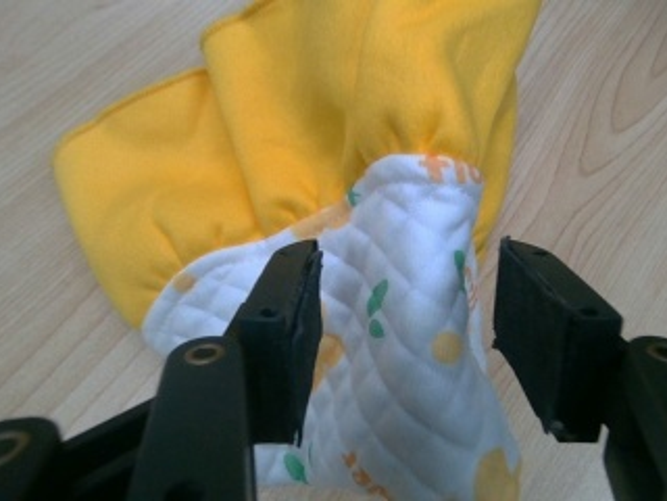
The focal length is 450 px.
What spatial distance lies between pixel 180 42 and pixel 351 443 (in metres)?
0.196

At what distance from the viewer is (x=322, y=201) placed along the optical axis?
0.456ft

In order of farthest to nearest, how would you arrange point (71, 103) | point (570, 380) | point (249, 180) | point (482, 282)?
point (71, 103)
point (482, 282)
point (249, 180)
point (570, 380)

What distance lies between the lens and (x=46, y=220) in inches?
7.43

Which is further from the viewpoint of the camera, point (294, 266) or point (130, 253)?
point (130, 253)

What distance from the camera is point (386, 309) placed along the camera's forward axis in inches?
3.40

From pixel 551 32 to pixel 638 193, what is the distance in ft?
0.292

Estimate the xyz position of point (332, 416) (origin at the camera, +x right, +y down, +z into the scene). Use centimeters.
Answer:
(0.0, 3.6, 9.8)

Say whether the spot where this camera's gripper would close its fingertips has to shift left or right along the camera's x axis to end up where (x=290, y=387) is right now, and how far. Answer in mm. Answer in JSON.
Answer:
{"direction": "left", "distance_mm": 24}

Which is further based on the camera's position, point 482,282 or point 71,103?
point 71,103

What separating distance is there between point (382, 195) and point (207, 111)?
0.336ft

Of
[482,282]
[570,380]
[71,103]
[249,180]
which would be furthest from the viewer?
[71,103]

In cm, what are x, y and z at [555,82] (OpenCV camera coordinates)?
(10.4, -7.8, 20.4)

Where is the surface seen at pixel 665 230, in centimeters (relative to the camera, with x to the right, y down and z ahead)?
(14.1, -0.8, 18.2)

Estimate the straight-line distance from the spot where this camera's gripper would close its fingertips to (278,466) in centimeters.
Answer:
7.5

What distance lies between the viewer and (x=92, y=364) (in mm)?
172

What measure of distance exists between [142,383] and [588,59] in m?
0.240

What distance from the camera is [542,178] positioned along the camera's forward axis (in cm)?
19.0

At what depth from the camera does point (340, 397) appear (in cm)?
9.7

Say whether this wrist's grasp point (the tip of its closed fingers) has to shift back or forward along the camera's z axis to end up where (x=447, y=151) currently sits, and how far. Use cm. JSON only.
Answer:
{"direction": "back", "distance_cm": 2.7}

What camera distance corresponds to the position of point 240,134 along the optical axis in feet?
0.495

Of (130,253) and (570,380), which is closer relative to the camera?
(570,380)

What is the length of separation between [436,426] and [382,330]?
0.065ft

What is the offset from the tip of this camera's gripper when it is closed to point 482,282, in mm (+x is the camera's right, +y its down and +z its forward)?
(43, 5, 65)

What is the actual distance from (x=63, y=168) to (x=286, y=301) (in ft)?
0.434

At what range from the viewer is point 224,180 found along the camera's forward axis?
0.526 ft

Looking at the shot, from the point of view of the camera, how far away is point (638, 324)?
0.171m
